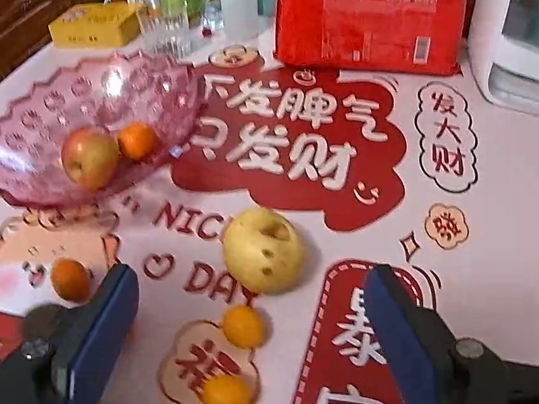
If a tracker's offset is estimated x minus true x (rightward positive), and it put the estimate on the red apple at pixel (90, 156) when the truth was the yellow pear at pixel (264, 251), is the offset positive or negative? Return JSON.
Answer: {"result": "negative"}
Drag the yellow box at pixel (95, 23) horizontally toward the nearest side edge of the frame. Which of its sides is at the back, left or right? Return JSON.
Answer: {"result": "right"}
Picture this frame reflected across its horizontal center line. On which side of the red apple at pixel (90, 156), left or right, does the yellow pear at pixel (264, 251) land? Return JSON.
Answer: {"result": "right"}
